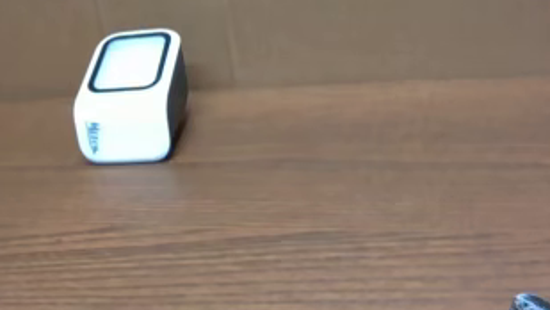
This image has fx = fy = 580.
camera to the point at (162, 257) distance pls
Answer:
It's 0.407 metres away.
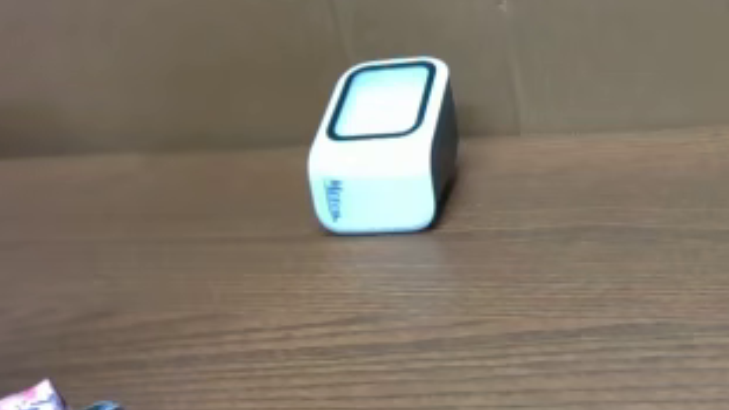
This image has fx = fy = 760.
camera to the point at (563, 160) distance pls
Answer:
It's 0.580 metres away.
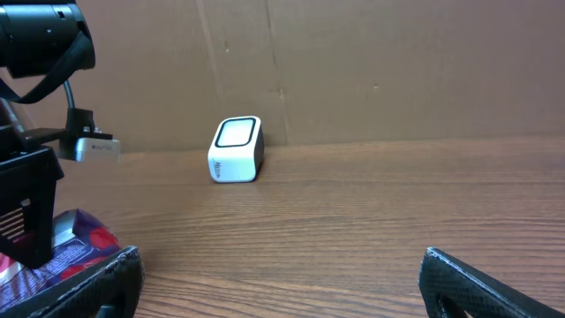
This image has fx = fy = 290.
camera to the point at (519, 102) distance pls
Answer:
It's 0.511 metres away.
